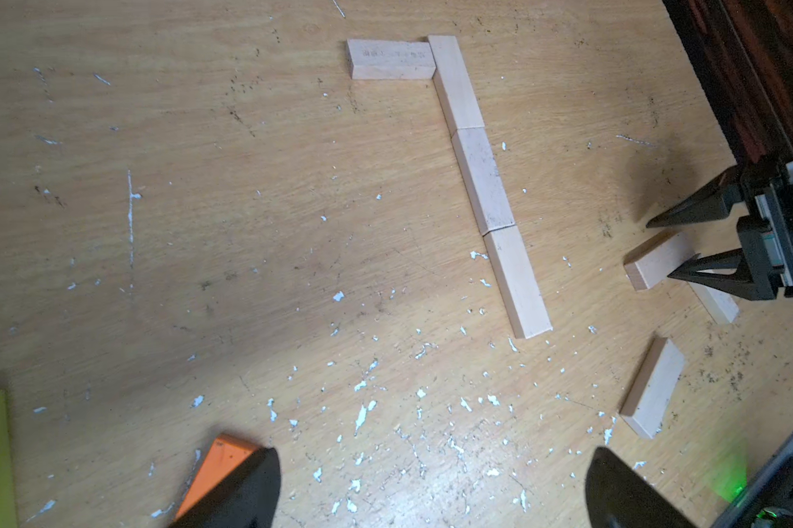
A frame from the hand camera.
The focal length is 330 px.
grip width for the plain plank seen at (654, 386) - 3.6 cm
the plain plank seen at (654, 386) span - 9.3 cm
